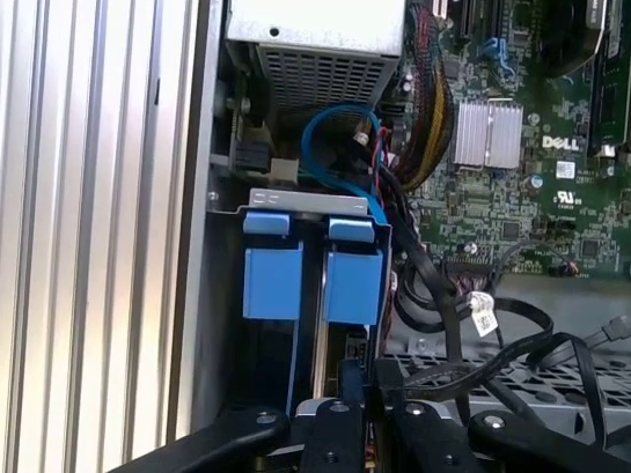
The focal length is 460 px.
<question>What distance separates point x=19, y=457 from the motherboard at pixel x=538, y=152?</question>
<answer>about 426 mm</answer>
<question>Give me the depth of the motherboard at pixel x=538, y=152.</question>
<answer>about 307 mm</answer>
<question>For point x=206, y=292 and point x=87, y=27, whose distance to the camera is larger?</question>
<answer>point x=87, y=27</answer>
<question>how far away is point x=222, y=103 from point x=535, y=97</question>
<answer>about 231 mm</answer>
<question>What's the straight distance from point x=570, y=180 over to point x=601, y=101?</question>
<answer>about 56 mm</answer>
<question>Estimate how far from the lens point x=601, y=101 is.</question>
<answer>about 299 mm</answer>
